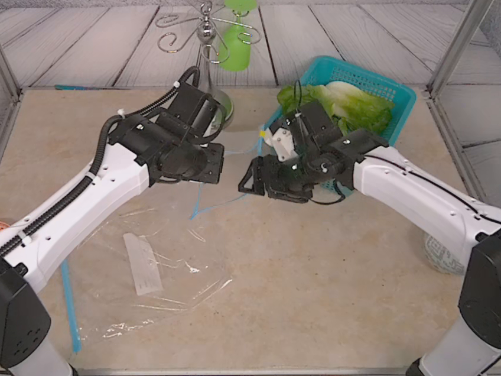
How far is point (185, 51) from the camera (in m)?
0.930
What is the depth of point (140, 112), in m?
0.620
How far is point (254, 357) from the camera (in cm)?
80.1
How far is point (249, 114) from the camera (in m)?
1.186
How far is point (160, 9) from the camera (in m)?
1.093
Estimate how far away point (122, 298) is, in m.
0.868
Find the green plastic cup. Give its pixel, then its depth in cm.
(234, 46), 108.3 cm
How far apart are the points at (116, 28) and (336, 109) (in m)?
0.581
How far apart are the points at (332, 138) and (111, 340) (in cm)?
54.3
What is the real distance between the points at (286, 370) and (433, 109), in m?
0.796
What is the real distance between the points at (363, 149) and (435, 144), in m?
0.617
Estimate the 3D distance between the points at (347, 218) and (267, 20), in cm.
50.9
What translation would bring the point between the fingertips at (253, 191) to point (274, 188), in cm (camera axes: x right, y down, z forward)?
2.2, -2.0, -10.6
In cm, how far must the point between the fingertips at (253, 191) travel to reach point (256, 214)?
14.9
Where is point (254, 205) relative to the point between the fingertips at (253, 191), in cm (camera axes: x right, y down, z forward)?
1.9, 5.5, 15.0
